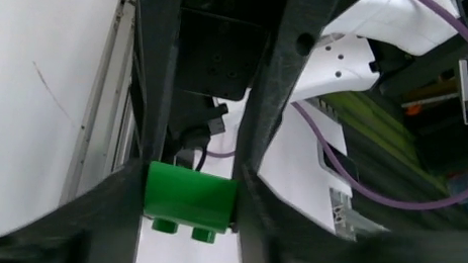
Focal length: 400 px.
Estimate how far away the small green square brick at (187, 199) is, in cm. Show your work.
Actual span: about 1.9 cm
Edge pixels: (181, 224), (195, 171)
Span in the image = sqrt((195 - 181)^2 + (224 - 171)^2) = 55 px
Distance from the camera = focal length * actual span / span in the image = 400 * 1.9 / 55 = 13.8 cm
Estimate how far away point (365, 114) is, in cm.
320.4
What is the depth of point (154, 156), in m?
0.157
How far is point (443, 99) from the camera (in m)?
3.549
